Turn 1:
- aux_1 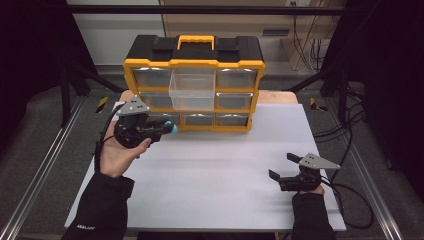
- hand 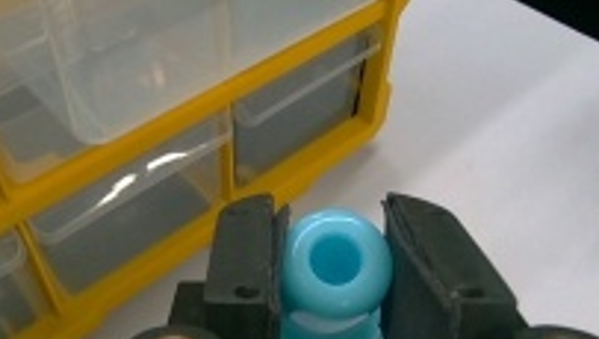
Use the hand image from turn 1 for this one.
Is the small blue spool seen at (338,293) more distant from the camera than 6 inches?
no
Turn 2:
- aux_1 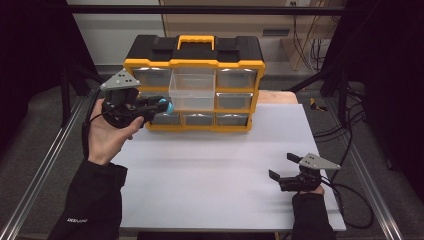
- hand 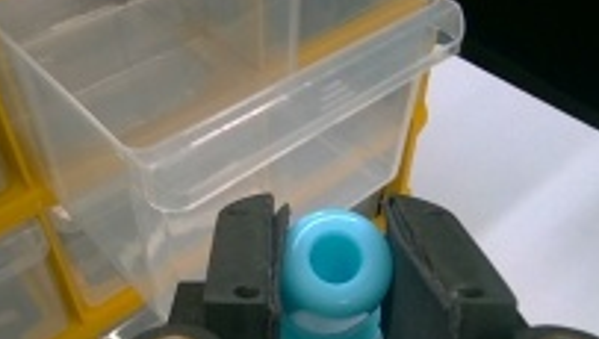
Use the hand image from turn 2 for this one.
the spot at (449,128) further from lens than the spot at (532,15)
no
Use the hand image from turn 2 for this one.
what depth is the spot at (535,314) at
approx. 18.5 inches
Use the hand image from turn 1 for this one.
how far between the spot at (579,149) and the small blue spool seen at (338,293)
approx. 17.4 inches
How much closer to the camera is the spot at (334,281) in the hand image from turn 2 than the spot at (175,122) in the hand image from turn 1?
8.2 inches
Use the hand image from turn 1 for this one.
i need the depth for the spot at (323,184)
approx. 17.5 inches
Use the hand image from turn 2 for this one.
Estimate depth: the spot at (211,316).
approx. 3.0 inches
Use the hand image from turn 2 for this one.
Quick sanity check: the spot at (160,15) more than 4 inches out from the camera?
yes
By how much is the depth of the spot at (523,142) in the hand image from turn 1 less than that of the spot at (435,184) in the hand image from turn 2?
3.0 inches
